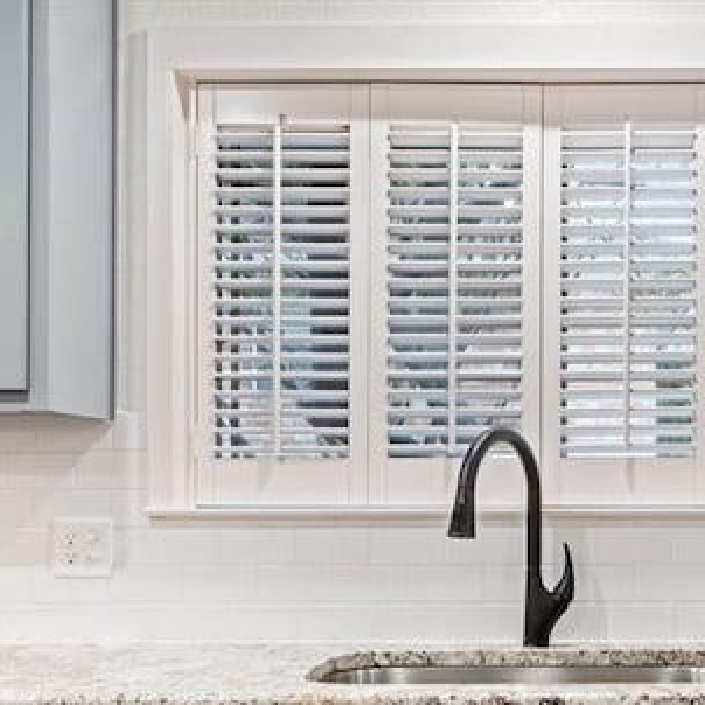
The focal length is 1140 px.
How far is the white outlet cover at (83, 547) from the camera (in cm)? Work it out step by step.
Edges: (50, 547), (115, 547)
Real span ≈ 13.4 cm
Span in the image = 115 - 50 = 65 px
Distance = focal length × real span / span in the image = 1140 × 13.4 / 65 = 235.0 cm
